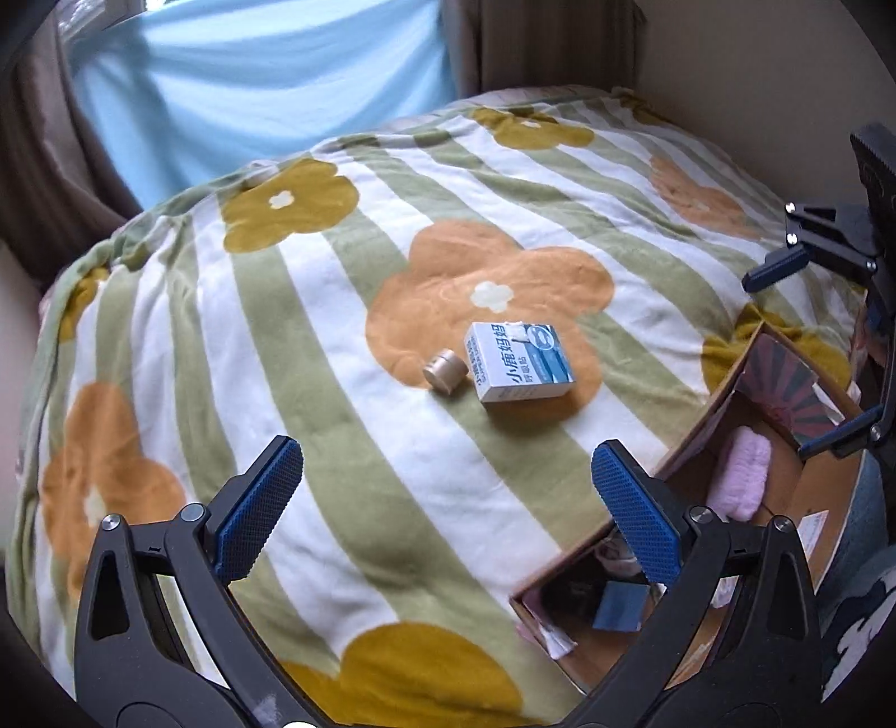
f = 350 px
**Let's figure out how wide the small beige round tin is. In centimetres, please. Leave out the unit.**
4

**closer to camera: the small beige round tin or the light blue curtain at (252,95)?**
small beige round tin

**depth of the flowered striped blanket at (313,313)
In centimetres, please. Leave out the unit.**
38

